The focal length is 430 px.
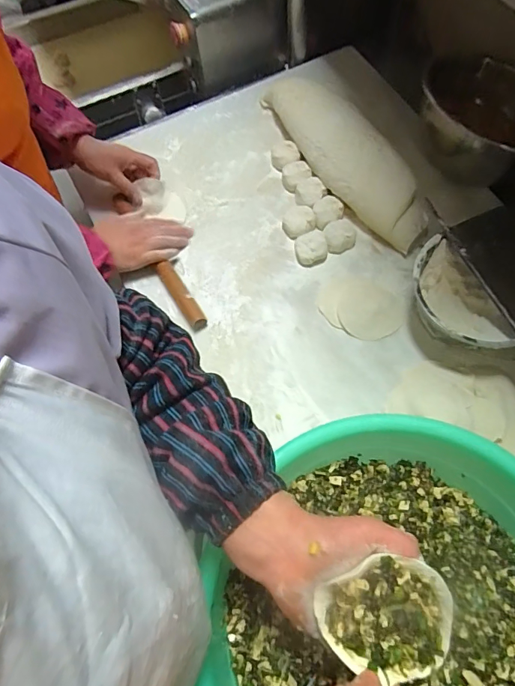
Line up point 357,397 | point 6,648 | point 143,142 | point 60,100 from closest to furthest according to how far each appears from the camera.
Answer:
point 6,648
point 357,397
point 60,100
point 143,142

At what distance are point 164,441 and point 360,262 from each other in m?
0.50

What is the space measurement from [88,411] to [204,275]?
19.61 inches

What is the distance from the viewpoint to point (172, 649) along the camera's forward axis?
232 millimetres

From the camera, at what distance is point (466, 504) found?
0.46m

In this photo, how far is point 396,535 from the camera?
0.29 m

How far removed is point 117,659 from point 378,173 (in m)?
0.69

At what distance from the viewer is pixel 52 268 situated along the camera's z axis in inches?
8.10

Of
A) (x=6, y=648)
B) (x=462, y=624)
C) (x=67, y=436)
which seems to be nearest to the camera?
(x=6, y=648)

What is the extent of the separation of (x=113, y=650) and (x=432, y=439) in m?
0.35

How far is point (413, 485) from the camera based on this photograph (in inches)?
17.93

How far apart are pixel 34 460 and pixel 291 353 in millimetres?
480

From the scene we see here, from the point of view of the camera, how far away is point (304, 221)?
0.71 metres

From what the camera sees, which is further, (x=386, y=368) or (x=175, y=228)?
(x=175, y=228)

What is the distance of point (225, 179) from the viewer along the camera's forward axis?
2.611ft

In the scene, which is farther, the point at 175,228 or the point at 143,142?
the point at 143,142

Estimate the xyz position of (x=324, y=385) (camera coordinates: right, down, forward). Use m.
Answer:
(0.100, 0.063, 0.612)

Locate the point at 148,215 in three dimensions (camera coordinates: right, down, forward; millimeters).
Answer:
(-175, -207, 732)

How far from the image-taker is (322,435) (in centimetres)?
42.4

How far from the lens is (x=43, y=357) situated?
0.20m

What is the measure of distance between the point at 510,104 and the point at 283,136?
39.9 centimetres

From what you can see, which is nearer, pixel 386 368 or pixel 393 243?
pixel 386 368

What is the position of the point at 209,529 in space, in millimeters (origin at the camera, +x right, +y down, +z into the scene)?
(-33, 135, 299)
